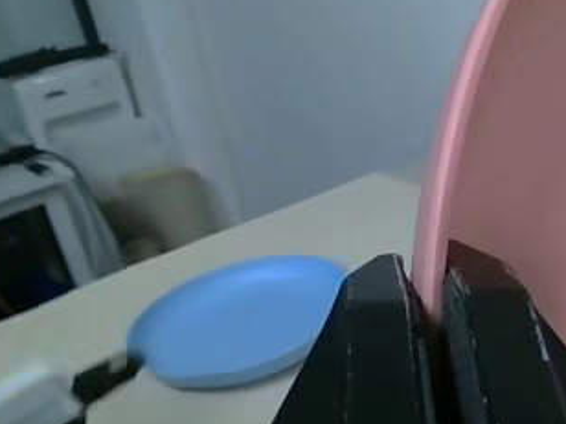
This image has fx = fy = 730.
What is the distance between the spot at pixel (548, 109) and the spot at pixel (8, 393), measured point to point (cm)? 23.0 cm
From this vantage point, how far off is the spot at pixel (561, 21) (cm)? 10.8 cm
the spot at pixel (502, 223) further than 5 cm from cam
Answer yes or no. Yes
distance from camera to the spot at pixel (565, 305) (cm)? 11.2 cm
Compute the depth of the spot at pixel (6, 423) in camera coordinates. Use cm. 26.5 cm
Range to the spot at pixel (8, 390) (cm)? 27.2 cm
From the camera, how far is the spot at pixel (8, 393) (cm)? 27.1 cm
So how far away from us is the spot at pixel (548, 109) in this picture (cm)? 11.0 cm
